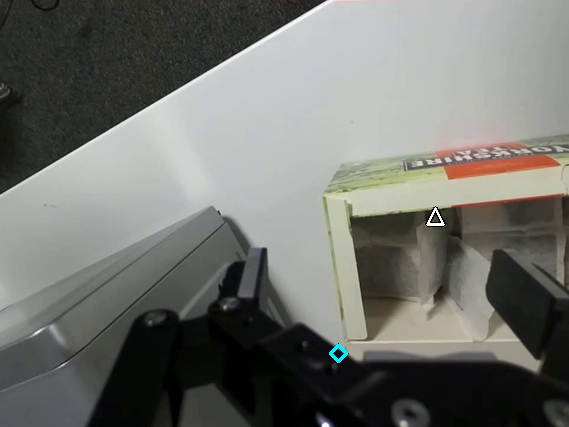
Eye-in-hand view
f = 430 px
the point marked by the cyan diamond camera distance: 9.1 cm
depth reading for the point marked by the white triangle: 35.6 cm
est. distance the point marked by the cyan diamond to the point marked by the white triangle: 29.1 cm
